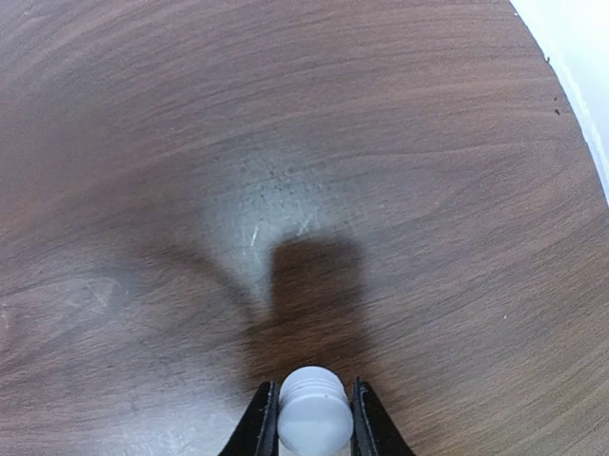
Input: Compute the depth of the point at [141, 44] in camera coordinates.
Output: 5.2 inches.
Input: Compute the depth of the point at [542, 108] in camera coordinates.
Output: 5.4 inches.
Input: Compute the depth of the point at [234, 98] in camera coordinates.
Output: 5.1 inches.
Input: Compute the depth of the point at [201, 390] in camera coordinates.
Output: 4.6 inches.
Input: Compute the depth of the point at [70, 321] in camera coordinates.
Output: 4.6 inches.
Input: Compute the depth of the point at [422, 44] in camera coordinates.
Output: 5.4 inches.
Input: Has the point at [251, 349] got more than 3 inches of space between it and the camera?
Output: Yep.
